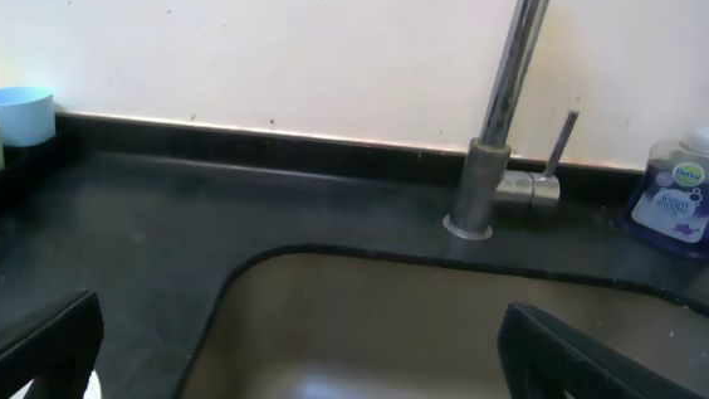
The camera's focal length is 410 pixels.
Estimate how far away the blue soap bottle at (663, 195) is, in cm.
42.1
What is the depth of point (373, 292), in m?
0.345
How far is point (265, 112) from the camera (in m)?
0.511
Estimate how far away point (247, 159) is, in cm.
51.5
